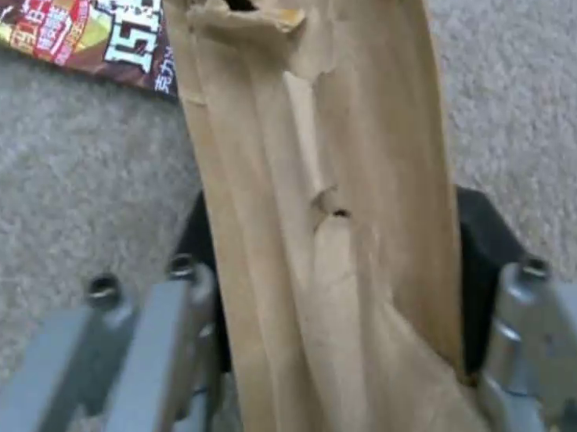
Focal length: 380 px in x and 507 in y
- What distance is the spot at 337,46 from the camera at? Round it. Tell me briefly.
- 0.10 metres, roughly.
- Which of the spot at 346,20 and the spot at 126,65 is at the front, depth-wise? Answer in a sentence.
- The spot at 346,20 is nearer.
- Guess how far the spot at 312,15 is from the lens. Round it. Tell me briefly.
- About 0.10 metres.
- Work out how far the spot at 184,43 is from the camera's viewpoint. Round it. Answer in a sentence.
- That's 0.11 metres.
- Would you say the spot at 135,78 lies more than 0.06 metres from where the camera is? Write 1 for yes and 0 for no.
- 1
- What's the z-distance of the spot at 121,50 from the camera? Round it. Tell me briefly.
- About 0.13 metres from the camera.
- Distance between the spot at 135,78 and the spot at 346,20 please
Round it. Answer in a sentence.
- I'd say 0.08 metres.
